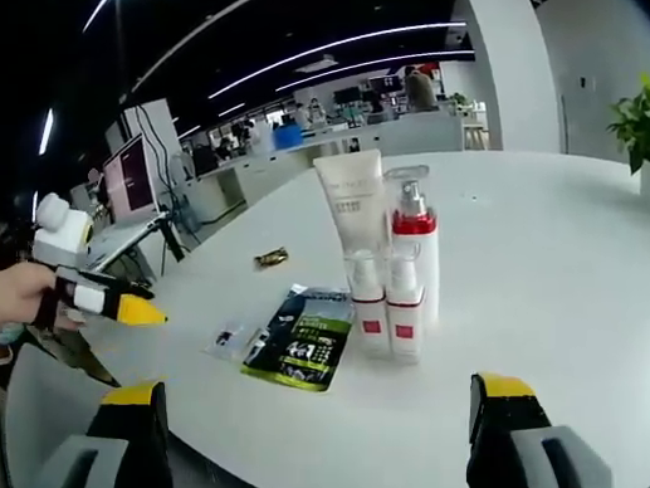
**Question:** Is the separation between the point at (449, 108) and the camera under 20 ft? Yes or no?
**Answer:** Yes.

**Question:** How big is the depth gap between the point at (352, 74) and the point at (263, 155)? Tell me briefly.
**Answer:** 6.2 ft more distance.

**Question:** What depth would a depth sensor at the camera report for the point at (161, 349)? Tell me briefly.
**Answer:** Somewhere near 1.1 ft.

